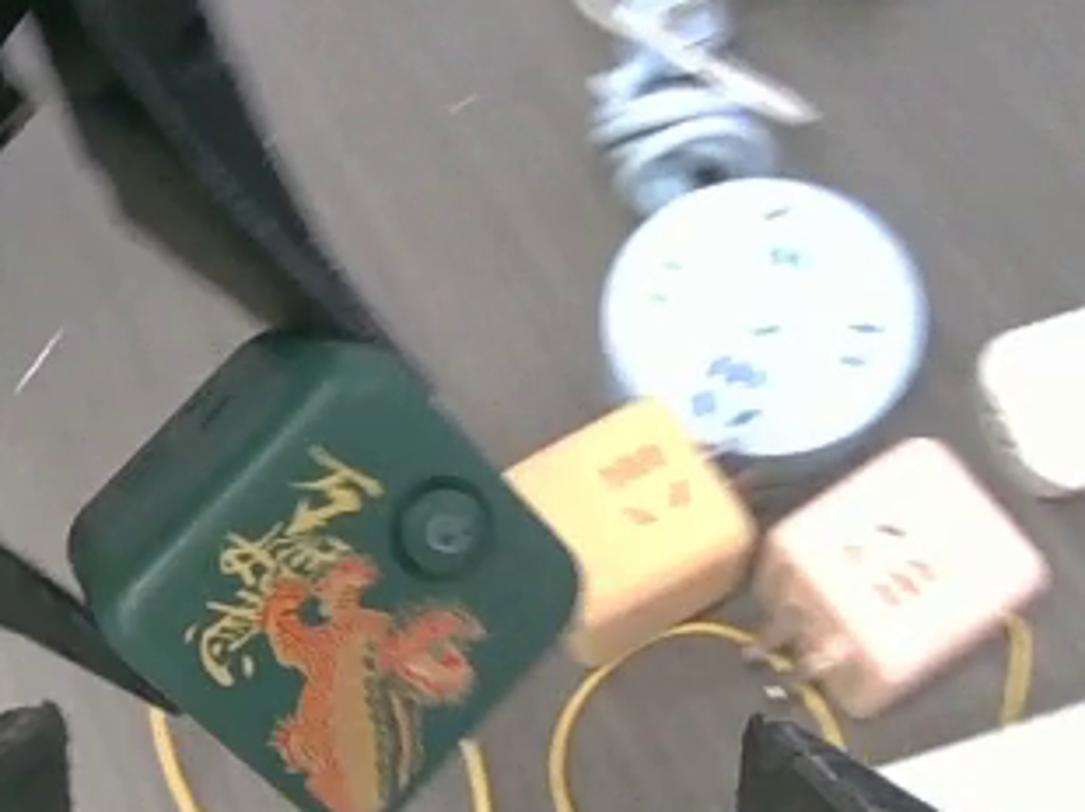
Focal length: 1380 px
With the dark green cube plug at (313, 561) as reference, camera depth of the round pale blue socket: farther.
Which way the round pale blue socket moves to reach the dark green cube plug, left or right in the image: left.
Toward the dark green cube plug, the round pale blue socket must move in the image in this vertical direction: down.
